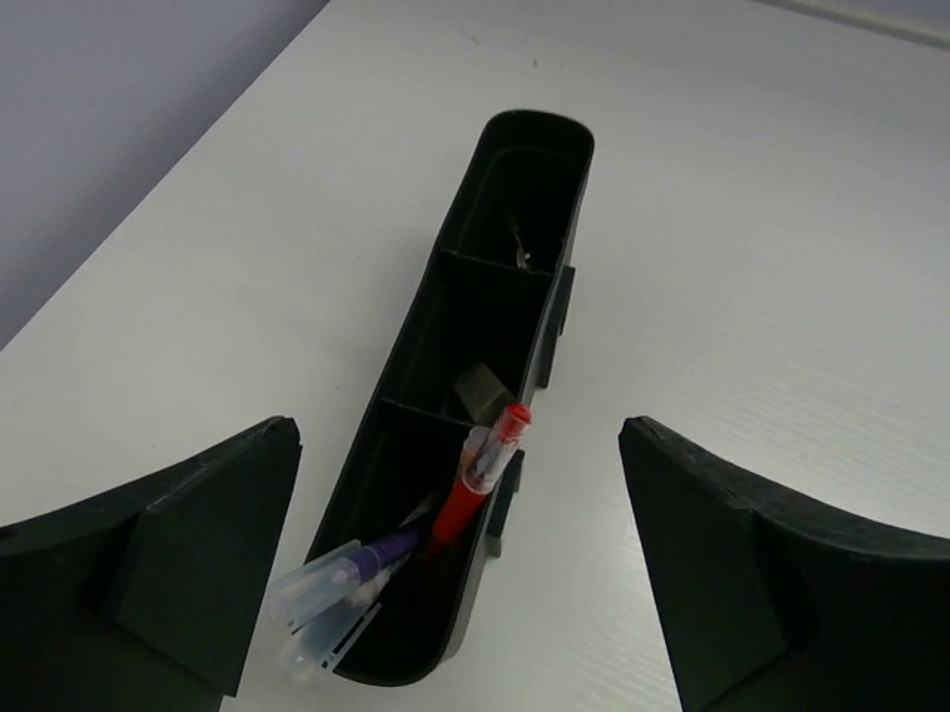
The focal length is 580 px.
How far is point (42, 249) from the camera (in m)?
0.360
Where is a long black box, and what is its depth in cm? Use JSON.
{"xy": [538, 184], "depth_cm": 28.6}
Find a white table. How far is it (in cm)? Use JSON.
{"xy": [742, 223], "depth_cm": 35.7}
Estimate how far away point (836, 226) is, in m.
0.354
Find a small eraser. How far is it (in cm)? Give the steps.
Location: (478, 392)
Opposite edges: (465, 408), (498, 380)
Size in pixels = sqrt((498 - 465)**2 + (408 - 380)**2) = 43 px
Physical size ~ 1.9 cm
Depth = focal length * physical size / size in pixels = 580 * 1.9 / 43 = 25.6 cm
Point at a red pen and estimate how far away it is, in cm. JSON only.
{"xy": [472, 491], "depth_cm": 18.6}
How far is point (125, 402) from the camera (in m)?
0.316
